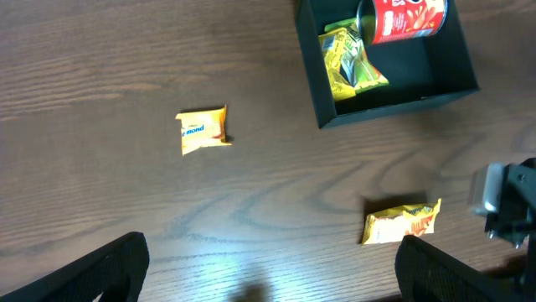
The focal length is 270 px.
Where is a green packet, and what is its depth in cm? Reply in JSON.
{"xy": [363, 76], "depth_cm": 38.9}
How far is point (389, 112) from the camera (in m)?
0.39
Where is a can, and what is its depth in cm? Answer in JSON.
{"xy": [394, 20], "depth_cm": 36.7}
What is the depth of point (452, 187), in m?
0.41
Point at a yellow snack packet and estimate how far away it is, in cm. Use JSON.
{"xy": [203, 131], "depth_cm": 38.3}
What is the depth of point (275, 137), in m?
0.41
